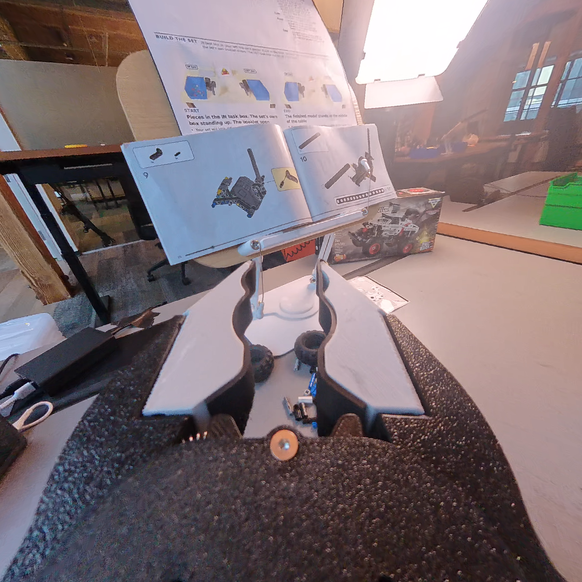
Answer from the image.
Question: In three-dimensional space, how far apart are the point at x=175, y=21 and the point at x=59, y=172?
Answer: about 54.9 in

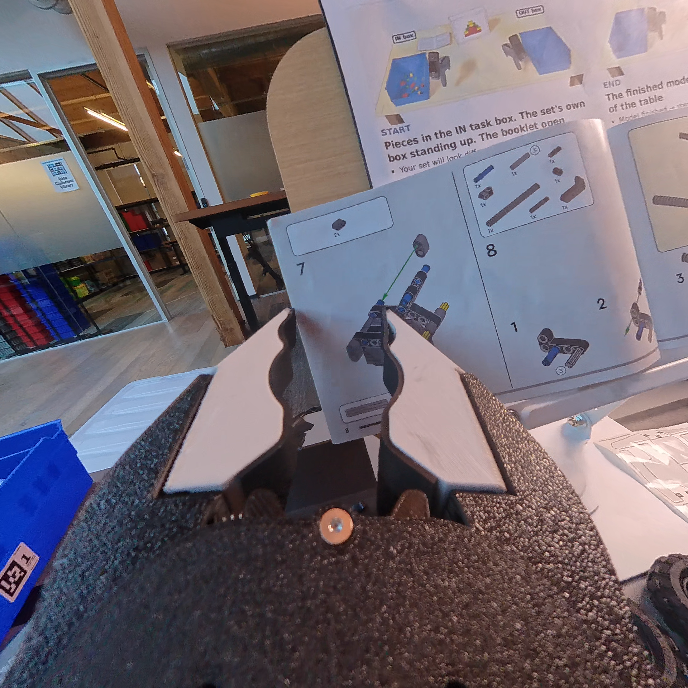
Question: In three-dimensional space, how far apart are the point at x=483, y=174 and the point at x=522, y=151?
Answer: about 0.8 in

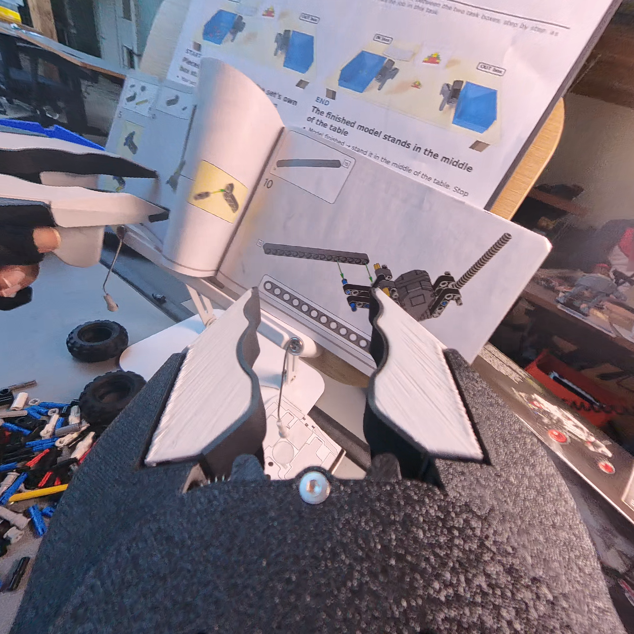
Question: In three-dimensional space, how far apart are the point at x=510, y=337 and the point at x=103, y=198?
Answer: about 99.2 in

